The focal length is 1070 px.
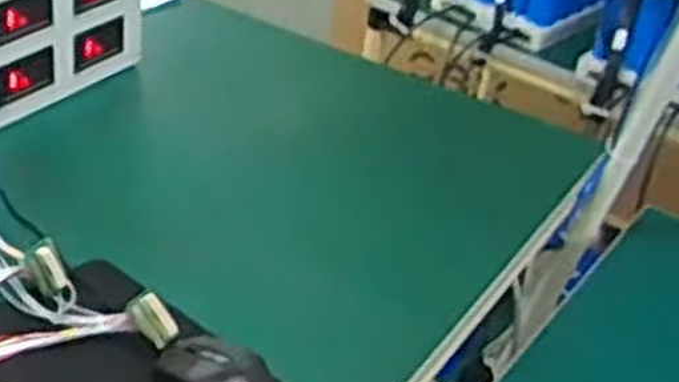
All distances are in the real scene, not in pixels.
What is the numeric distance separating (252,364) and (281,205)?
29.4 centimetres

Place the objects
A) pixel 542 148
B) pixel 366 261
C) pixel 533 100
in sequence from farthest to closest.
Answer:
pixel 533 100 → pixel 542 148 → pixel 366 261

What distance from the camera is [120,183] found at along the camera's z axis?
41.30 inches

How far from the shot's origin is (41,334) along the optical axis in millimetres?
757

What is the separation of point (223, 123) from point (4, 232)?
0.956ft

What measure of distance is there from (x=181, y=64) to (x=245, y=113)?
0.11 meters

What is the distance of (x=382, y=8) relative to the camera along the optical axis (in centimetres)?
145.1

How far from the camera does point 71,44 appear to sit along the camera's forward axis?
1038 millimetres

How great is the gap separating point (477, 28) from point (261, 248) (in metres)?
0.57

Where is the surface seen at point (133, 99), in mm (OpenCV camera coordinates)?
(-217, -97, 1120)

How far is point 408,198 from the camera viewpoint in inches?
40.77

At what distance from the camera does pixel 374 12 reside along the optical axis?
148.3cm

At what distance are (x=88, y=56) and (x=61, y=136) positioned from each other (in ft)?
0.28

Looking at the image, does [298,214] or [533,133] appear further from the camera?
[533,133]

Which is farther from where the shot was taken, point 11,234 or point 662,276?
point 662,276

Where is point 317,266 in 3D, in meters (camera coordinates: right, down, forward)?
(-0.020, 0.070, 0.979)

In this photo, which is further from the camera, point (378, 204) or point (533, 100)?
point (533, 100)

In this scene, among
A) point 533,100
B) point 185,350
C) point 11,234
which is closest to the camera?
point 185,350

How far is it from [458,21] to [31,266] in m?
0.79

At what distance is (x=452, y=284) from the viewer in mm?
995

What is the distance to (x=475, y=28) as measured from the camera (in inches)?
56.32

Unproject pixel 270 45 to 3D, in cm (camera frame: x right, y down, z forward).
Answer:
(-7.8, -16.5, 120.8)

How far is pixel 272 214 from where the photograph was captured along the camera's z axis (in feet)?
3.29
